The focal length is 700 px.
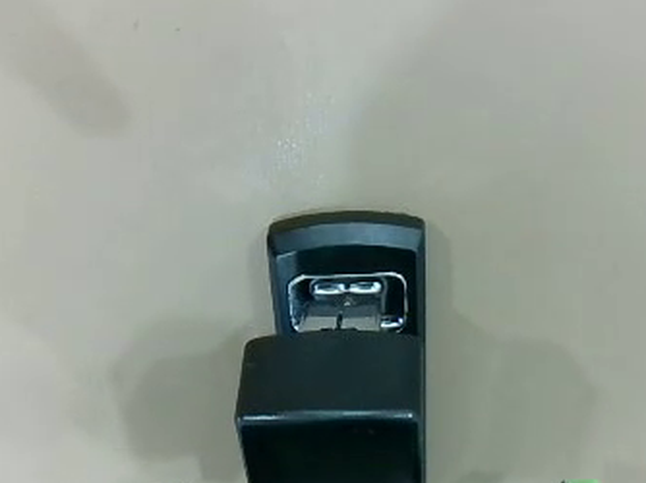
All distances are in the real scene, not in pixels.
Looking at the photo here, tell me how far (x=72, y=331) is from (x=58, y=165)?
4.0cm

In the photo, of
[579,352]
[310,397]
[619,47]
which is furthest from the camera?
[579,352]

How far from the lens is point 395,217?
0.142 meters

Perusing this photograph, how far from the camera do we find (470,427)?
16.1cm

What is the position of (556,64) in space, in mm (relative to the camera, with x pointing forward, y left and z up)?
(133, -46, 36)

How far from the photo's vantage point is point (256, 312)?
15.6 centimetres

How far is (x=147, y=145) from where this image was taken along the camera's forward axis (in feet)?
0.476

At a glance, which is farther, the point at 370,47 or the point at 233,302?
the point at 233,302

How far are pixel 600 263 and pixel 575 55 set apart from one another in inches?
1.80

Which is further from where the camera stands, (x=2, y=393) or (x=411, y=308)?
(x=2, y=393)

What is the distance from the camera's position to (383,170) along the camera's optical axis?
14.3 centimetres

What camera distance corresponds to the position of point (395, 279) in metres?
0.142

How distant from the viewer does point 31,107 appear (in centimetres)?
14.4

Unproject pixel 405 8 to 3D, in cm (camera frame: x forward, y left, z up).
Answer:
(13.2, -1.6, 4.6)

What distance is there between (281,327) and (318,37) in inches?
2.38

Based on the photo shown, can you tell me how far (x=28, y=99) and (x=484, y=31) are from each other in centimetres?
9.7

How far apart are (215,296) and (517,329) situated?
0.222 ft

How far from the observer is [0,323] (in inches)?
6.39

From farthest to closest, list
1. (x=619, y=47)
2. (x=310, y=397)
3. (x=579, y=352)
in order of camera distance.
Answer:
(x=579, y=352) → (x=619, y=47) → (x=310, y=397)

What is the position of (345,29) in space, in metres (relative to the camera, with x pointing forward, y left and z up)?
(0.134, -0.004, 0.042)

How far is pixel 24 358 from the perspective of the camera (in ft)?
0.542
